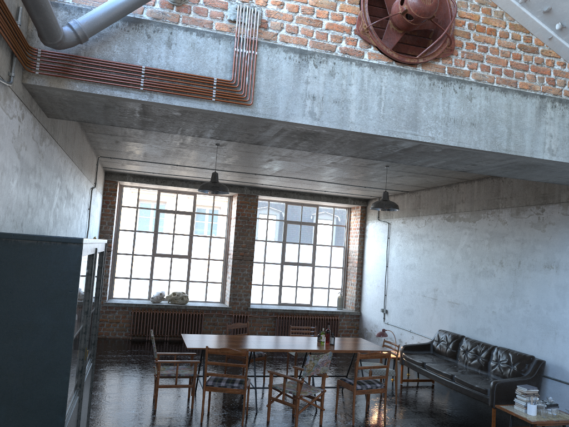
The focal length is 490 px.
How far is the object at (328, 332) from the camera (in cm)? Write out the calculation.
Edge pixels: (328, 323), (327, 344)
Real size: about 32.4 cm
Apparent size = sqrt((328 - 327)^2 + (344 - 323)^2) = 21 px
Distance from the camera = focal length * real size / apparent size = 490 * 32.4 / 21 = 756.0 cm
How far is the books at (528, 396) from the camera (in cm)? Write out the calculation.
Edge pixels: (516, 394), (538, 398)
Real size: about 30.3 cm
Apparent size = sqrt((538 - 516)^2 + (398 - 394)^2) = 22 px
Distance from the camera = focal length * real size / apparent size = 490 * 30.3 / 22 = 674.9 cm
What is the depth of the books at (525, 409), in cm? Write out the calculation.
Edge pixels: (513, 406), (537, 410)
Real size: about 31.5 cm
Apparent size = sqrt((537 - 513)^2 + (410 - 406)^2) = 24 px
Distance from the camera = focal length * real size / apparent size = 490 * 31.5 / 24 = 643.1 cm
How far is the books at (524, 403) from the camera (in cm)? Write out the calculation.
Edge pixels: (514, 401), (536, 404)
Real size: about 30.1 cm
Apparent size = sqrt((536 - 514)^2 + (404 - 401)^2) = 22 px
Distance from the camera = focal length * real size / apparent size = 490 * 30.1 / 22 = 670.4 cm
